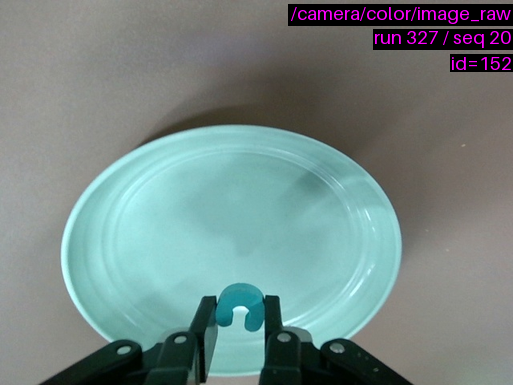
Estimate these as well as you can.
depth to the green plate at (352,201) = 17.8cm
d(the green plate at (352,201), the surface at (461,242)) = 10.5cm
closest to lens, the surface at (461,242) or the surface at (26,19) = The surface at (26,19)
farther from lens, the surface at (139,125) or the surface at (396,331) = The surface at (396,331)
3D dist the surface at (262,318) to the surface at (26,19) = 16.8cm
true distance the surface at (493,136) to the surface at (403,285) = 12.2cm
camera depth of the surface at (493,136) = 18.0cm
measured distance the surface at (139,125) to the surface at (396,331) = 25.8cm
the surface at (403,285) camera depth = 23.8cm
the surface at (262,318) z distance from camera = 14.6cm
